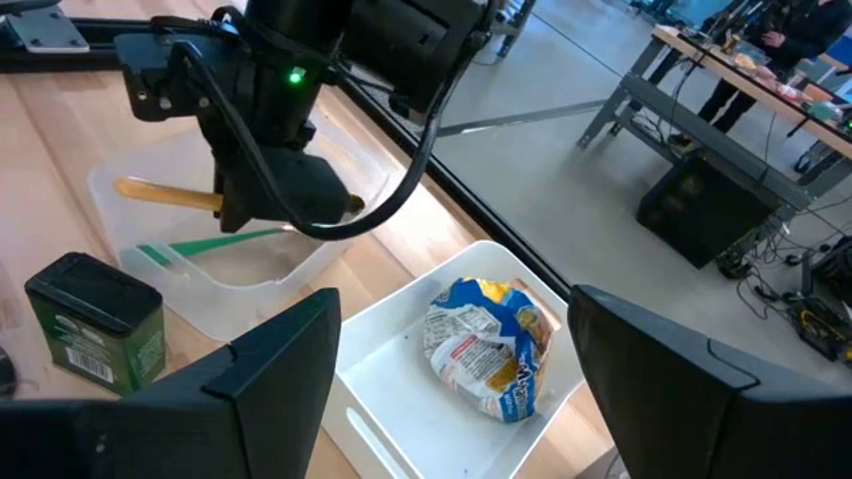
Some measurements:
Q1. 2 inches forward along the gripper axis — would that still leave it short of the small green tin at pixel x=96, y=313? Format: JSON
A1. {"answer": true}

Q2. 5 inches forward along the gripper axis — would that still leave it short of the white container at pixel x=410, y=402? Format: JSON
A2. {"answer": true}

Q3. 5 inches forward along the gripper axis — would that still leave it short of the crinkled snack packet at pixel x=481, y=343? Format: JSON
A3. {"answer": true}

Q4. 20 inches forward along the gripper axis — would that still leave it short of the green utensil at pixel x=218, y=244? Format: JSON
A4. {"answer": false}

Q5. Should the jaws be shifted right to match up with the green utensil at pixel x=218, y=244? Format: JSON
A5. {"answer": false}

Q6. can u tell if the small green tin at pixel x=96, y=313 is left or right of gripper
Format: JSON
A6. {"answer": "left"}

